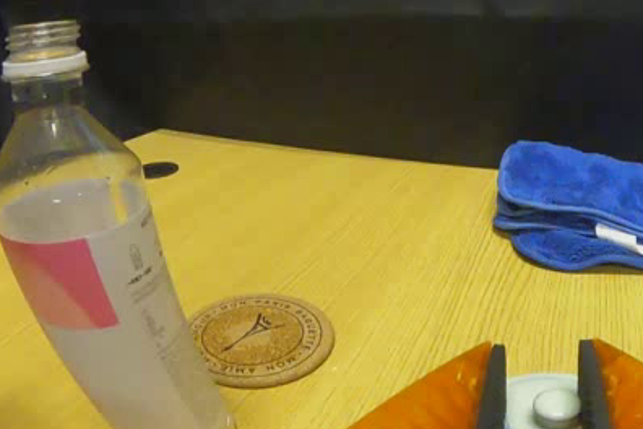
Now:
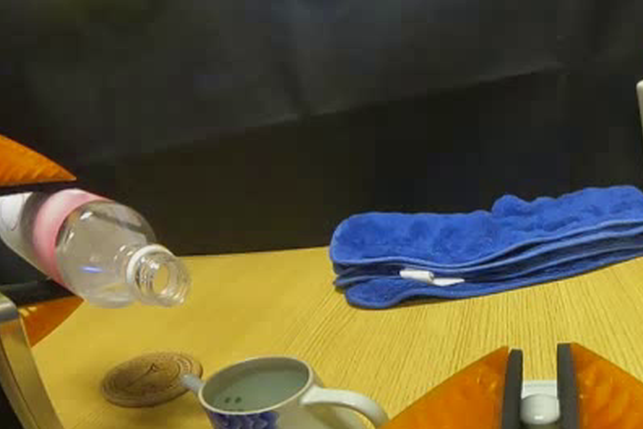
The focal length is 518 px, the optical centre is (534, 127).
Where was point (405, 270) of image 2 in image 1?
[601, 228]
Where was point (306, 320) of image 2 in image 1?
[467, 272]
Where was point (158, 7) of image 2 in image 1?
out of view
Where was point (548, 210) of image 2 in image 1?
out of view
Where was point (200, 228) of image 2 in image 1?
[317, 119]
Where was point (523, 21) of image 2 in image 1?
out of view
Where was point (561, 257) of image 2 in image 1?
out of view
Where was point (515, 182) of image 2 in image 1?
out of view
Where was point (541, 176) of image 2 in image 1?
out of view
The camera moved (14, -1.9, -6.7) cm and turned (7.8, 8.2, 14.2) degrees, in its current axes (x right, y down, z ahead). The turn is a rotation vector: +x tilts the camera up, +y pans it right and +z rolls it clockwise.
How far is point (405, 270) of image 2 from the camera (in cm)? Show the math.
In image 1: (601, 228)
Lens distortion: too large to triangulate
Estimated depth ≈ 45.1 cm
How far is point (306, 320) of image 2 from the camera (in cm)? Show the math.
In image 1: (467, 272)
Lens distortion: too large to triangulate
Estimated depth ≈ 39.6 cm
